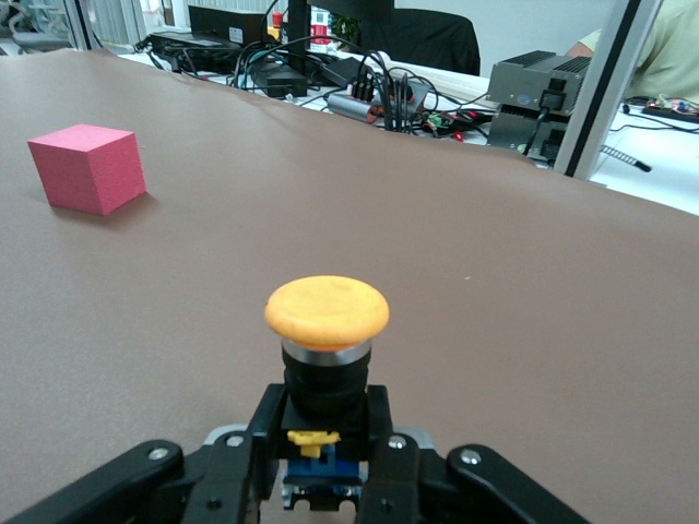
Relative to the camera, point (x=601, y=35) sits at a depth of 444 mm.
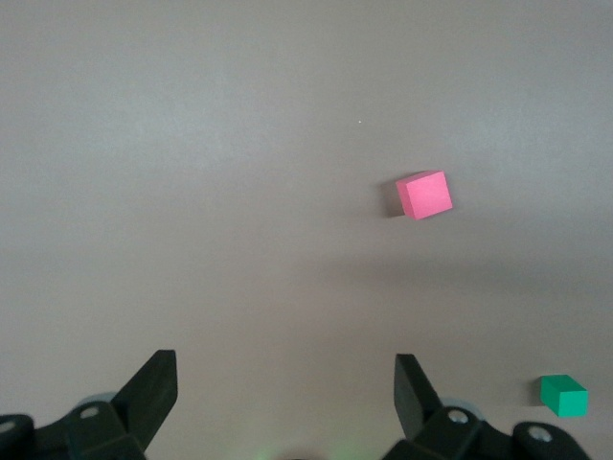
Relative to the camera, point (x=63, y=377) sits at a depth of 668 mm.
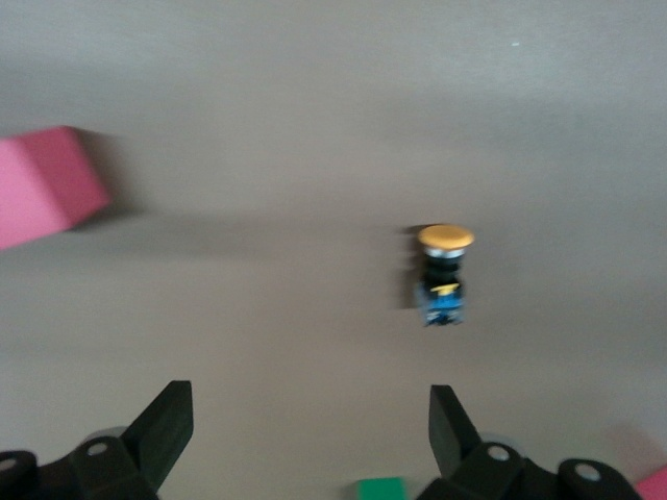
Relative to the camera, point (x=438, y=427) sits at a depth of 137 mm.
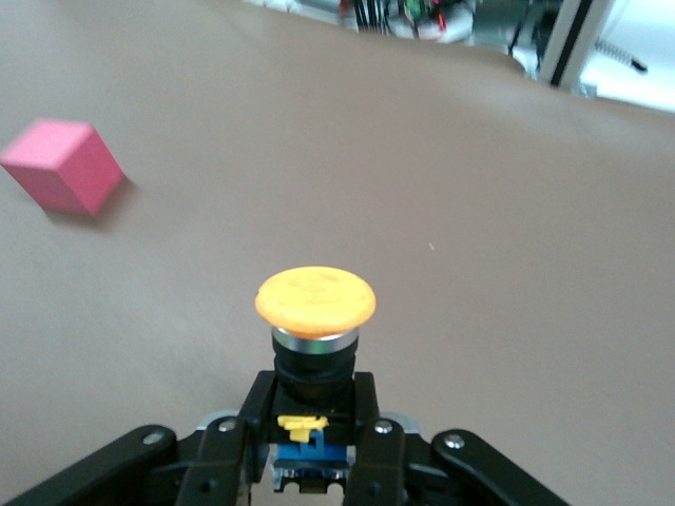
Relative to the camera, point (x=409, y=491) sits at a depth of 107 mm.
